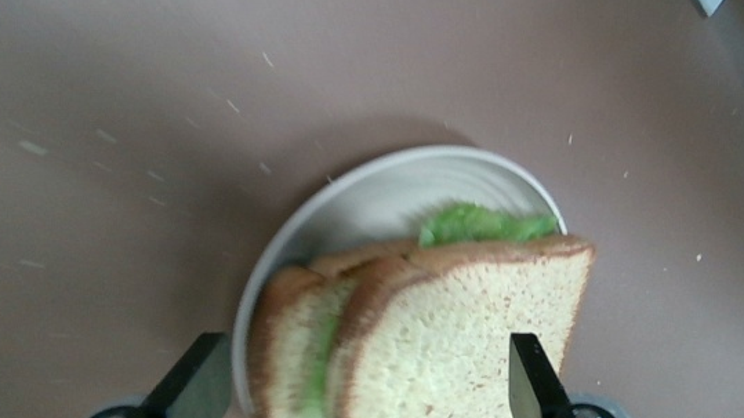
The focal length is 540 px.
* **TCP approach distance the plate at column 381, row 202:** 5 inches
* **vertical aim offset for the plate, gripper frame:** 1 inch up
